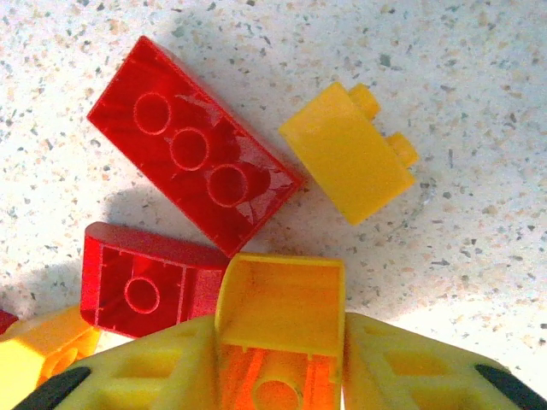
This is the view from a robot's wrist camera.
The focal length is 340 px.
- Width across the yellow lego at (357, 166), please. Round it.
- Around 2 cm.
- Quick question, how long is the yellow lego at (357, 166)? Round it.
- Around 3 cm.
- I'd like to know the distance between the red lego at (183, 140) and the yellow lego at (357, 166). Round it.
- Around 5 cm.
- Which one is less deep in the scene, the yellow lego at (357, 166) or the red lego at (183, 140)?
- The yellow lego.
